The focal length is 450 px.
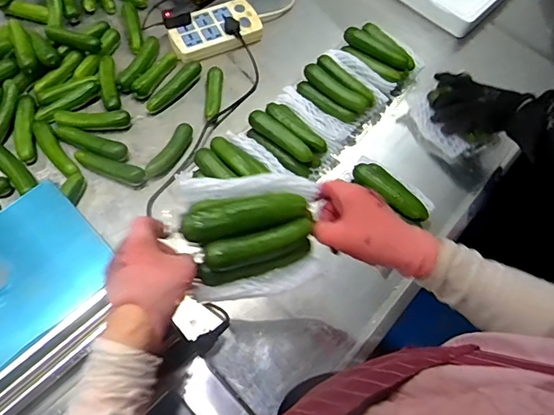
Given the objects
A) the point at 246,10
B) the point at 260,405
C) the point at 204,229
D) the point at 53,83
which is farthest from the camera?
the point at 246,10

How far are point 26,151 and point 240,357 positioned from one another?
49.5 cm

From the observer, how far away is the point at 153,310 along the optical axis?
393mm

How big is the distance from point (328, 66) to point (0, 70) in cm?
58.3

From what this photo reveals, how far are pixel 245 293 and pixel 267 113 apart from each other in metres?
0.400

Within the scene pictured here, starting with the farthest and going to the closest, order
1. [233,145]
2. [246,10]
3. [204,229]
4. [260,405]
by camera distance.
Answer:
[246,10] > [233,145] > [260,405] > [204,229]

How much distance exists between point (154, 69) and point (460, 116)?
565 mm

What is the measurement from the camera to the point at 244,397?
25.21 inches

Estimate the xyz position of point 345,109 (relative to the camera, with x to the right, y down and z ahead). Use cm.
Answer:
(12.4, -17.9, 82.6)

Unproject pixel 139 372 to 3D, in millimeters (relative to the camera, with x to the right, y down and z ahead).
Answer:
(-112, 135, 371)

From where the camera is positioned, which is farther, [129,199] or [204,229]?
[129,199]

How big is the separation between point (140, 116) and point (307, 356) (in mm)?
514

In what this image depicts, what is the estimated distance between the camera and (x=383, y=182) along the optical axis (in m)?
0.721

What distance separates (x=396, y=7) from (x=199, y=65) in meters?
0.468

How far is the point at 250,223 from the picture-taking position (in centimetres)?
46.4

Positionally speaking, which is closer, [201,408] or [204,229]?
[204,229]

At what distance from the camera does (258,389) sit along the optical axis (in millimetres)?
651

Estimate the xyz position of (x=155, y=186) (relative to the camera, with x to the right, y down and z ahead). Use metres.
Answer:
(-0.211, -0.037, 0.789)

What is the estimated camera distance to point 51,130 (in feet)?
2.570

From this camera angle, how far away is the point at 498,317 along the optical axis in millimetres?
452

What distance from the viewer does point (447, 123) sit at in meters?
0.821

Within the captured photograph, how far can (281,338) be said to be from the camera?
0.692 m

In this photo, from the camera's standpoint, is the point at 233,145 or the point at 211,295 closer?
the point at 211,295
